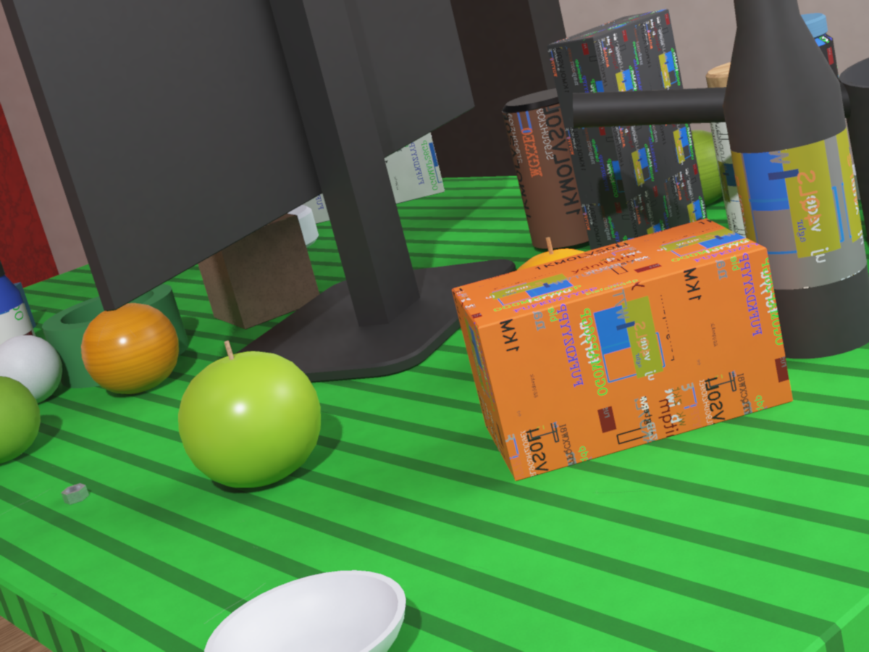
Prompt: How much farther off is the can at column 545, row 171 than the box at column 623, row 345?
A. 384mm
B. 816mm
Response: A. 384mm

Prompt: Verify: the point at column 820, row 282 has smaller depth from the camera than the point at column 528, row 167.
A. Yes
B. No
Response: A. Yes

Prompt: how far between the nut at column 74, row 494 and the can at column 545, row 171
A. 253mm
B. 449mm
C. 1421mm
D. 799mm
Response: B. 449mm

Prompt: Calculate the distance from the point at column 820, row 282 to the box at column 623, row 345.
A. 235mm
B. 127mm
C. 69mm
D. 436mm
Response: B. 127mm

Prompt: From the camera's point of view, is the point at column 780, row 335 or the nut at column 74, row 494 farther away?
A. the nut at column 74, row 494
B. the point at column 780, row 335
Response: A. the nut at column 74, row 494

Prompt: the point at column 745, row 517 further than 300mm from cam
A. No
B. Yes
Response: B. Yes

